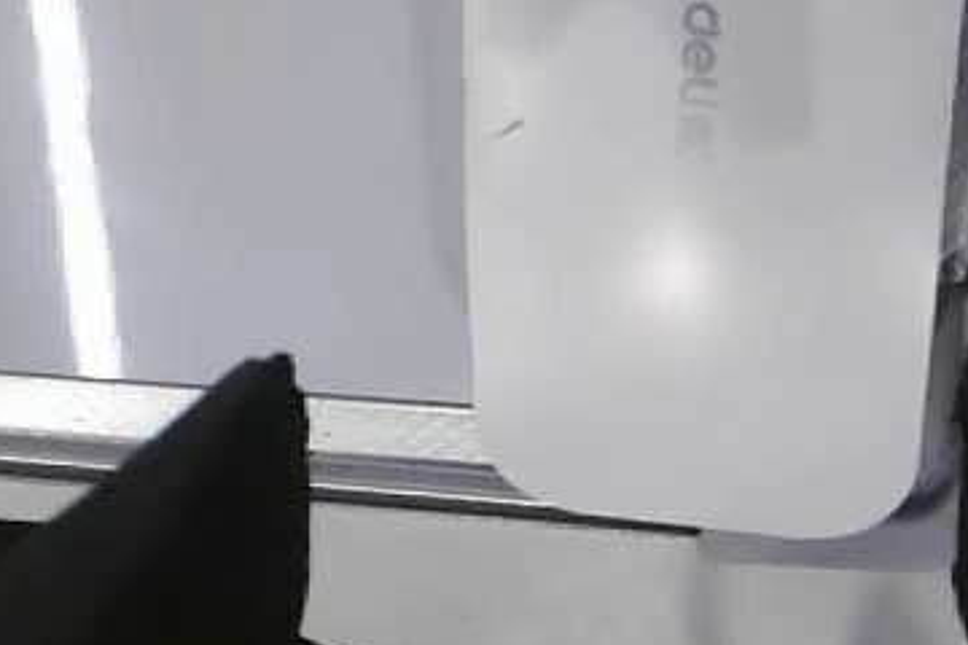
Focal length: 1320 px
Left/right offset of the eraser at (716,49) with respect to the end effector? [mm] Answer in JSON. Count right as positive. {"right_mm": 12}
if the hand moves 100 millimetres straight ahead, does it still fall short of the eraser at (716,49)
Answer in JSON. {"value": false}
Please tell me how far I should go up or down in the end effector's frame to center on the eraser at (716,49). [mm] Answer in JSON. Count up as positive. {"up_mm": 19}
